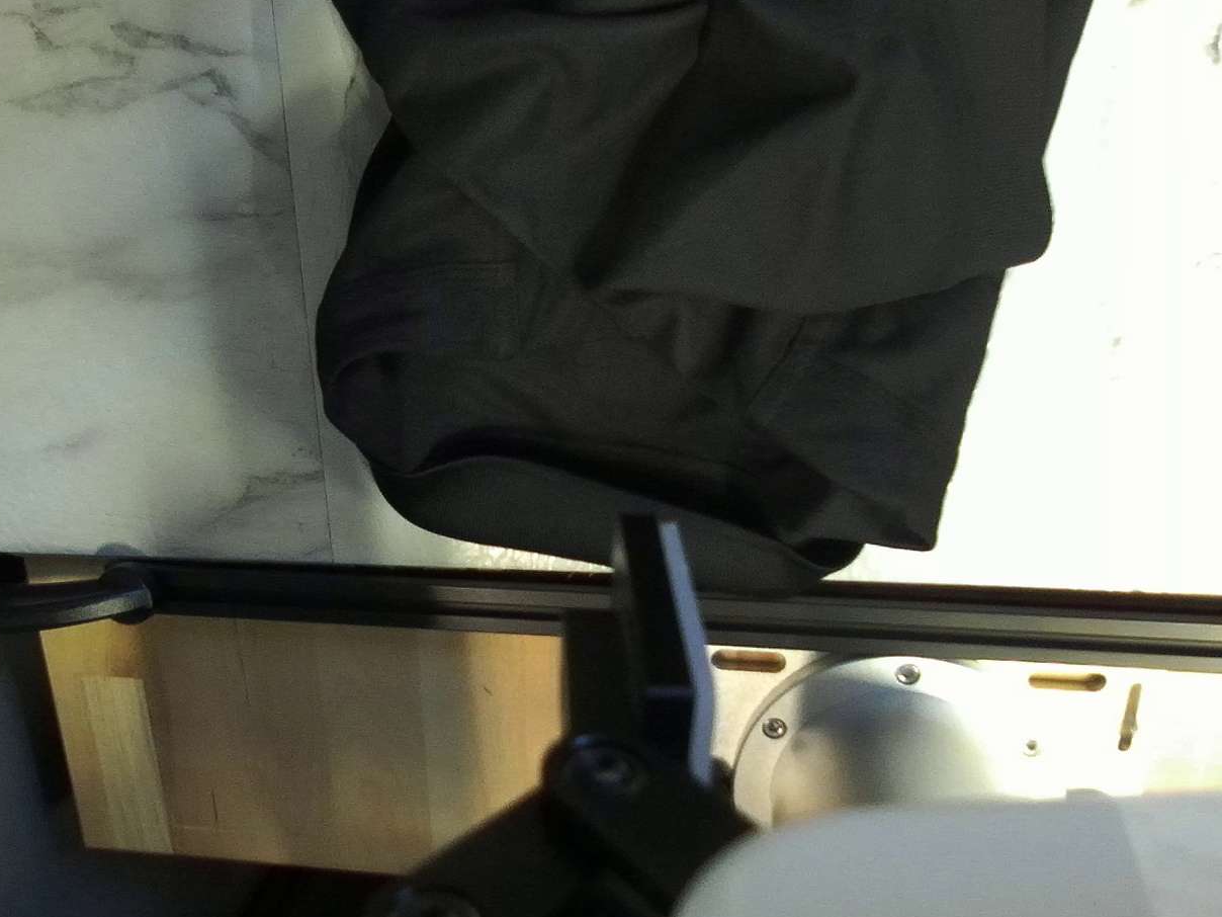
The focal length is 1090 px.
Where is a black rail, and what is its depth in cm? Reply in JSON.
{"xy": [357, 596], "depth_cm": 44.3}
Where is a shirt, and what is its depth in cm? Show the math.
Position in the image: (701, 257)
Edge pixels: (326, 293), (998, 293)
Size in the image = 998 - 326 = 672 px
True size ≈ 21.5 cm
Depth = focal length × true size / size in the image = 1090 × 21.5 / 672 = 34.9 cm
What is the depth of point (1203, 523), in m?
0.381
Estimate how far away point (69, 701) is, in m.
0.516
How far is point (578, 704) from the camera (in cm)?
11.7
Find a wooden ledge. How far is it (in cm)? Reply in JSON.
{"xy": [357, 742], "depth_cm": 49.3}
